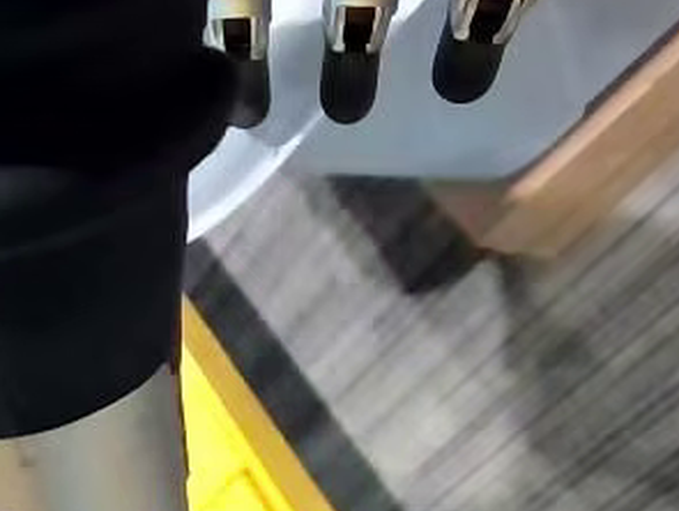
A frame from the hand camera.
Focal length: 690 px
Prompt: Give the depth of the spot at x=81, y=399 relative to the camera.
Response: approx. 6.6 centimeters

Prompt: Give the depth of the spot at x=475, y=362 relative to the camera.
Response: approx. 63.3 centimeters

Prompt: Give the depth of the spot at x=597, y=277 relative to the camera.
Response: approx. 59.6 centimeters

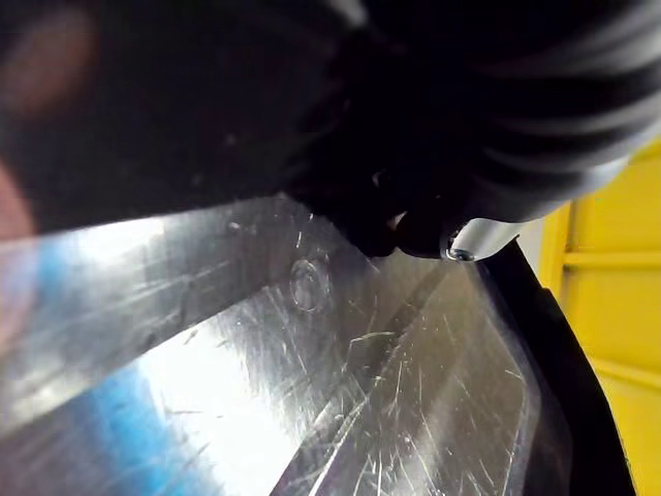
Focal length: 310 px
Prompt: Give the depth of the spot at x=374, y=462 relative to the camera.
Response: approx. 9.2 centimeters

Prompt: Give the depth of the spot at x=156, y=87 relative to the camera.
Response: approx. 6.5 centimeters

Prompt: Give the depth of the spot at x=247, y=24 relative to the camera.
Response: approx. 7.6 centimeters

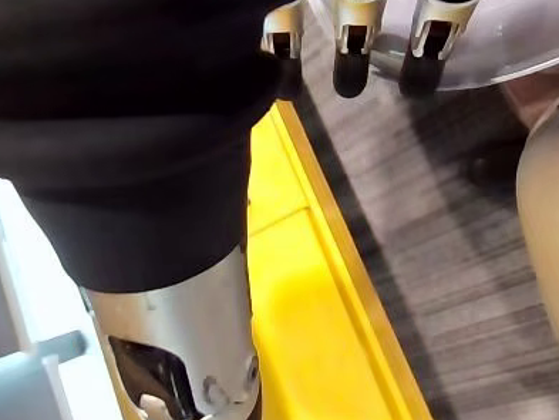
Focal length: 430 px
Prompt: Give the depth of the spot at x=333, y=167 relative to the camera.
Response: approx. 69.0 centimeters

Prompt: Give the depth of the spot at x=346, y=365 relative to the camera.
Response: approx. 51.8 centimeters

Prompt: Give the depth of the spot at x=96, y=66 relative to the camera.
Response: approx. 4.9 centimeters

